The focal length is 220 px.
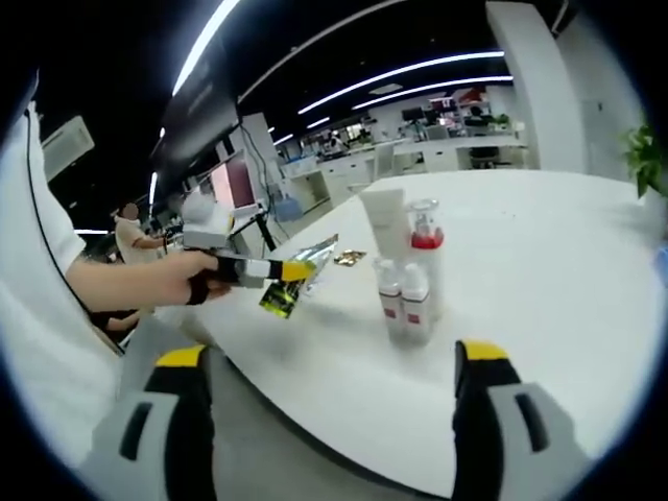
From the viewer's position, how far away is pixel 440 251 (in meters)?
0.234

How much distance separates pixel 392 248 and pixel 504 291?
8.00 inches

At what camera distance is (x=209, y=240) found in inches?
9.58

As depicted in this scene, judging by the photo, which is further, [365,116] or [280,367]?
[365,116]

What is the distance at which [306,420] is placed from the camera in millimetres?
202

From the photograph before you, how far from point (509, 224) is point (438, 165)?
77.53 inches

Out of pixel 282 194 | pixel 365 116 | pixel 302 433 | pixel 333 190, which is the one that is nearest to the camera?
pixel 302 433

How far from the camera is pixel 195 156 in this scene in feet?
2.300

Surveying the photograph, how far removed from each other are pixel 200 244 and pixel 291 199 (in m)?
3.536

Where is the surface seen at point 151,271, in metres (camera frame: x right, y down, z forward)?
(-0.221, 0.028, 0.200)

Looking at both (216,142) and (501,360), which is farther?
(216,142)

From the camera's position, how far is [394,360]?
24.7 centimetres

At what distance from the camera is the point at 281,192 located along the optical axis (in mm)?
3866

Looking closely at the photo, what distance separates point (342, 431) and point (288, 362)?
0.144 m

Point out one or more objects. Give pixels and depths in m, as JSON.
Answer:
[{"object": "white tube", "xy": [383, 222], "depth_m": 0.267}, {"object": "skincare bottles", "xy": [405, 297], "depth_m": 0.228}]

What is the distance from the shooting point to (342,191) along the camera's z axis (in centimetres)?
297.6

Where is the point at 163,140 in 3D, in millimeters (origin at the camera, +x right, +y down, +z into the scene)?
(-937, -606, 832)

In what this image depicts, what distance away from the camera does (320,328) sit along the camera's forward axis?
345 mm
